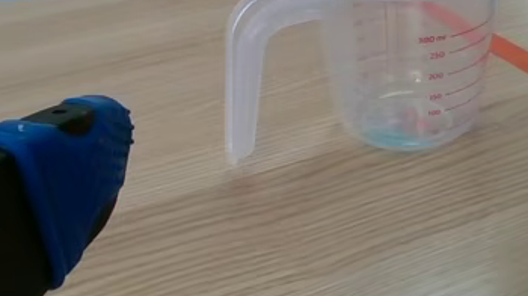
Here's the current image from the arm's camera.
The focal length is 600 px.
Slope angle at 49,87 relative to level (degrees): 0
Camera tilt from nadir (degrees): 58
